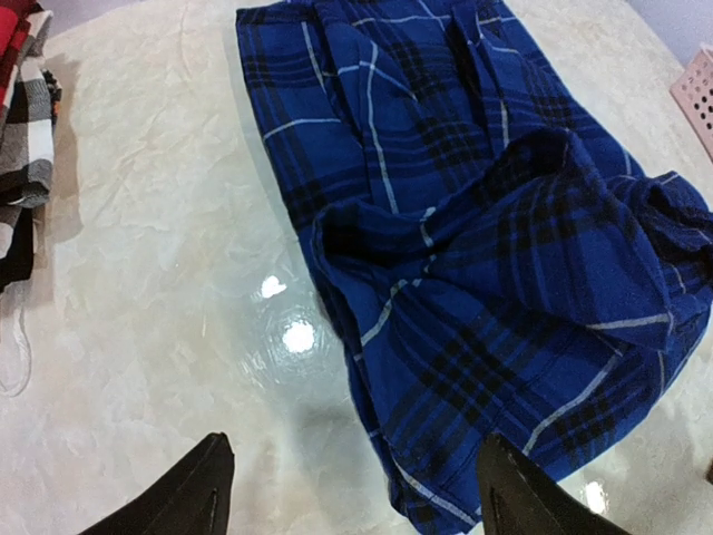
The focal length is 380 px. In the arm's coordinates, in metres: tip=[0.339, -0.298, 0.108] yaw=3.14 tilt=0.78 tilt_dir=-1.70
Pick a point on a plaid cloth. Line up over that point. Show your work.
Plaid cloth: at (514, 283)
Going straight down, the gripper lands at: (330, 424)
Gap right in the image ~ 0.075 m
Gap up in the image ~ 0.061 m
Image right, in the arm's axes = (cos(yaw), sin(yaw)) = (cos(3.14), sin(3.14)) = (-1.000, 0.002)
Image up, in the arm's axes = (-sin(yaw), cos(yaw)) = (-0.002, -1.000)
Move = gap right * image right + gap up * image up = 0.075 * (-1.000, 0.002) + 0.061 * (-0.002, -1.000) = (-0.075, -0.061) m
New position = tip + move = (0.339, -0.298) + (-0.075, -0.061) = (0.264, -0.359) m
Distance to move = sqrt((-0.075)**2 + (-0.061)**2) = 0.097 m
Lined up before moving (within 0.02 m)? 0.097 >= 0.02, so no
